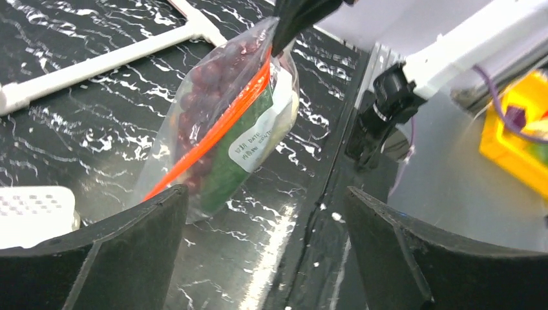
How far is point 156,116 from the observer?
1.534ft

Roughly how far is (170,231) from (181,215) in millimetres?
16

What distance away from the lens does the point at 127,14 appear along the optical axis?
0.553 m

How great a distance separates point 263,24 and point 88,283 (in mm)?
242

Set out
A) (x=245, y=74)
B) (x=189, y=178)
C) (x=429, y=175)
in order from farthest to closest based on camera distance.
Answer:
(x=429, y=175) > (x=189, y=178) > (x=245, y=74)

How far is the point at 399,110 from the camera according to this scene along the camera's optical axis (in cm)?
49.4

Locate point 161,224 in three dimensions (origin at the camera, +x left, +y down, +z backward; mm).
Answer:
(44, 27, -114)

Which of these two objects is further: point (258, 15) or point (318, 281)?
point (258, 15)

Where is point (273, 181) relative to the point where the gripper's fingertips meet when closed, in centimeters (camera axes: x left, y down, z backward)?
(-0.9, 2.3, -32.6)

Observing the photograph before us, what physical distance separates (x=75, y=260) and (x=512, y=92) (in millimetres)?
1115

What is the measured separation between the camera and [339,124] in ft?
1.912

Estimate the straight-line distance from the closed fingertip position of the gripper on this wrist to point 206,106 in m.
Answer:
0.126

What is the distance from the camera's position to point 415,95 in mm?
464

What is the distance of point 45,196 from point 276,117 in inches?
10.36

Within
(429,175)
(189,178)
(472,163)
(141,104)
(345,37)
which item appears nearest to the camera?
(189,178)

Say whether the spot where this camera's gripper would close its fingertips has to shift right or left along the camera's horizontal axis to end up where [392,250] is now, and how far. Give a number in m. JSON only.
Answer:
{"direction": "right", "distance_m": 0.043}

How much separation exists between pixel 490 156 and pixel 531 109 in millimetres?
311

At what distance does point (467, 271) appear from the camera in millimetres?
57

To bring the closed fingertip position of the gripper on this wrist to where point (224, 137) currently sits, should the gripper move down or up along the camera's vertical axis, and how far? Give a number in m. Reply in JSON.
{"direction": "up", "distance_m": 0.036}

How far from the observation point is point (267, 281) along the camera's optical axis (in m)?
0.399

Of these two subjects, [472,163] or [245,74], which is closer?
[245,74]

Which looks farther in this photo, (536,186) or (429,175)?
(536,186)

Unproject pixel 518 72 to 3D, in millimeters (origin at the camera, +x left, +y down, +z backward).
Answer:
(-568, -195, -628)

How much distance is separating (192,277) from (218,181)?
6.61 inches

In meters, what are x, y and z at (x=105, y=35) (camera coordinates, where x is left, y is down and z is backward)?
(0.305, -0.228, -0.514)

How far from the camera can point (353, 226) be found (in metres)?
0.132

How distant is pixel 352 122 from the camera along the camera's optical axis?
1.953ft
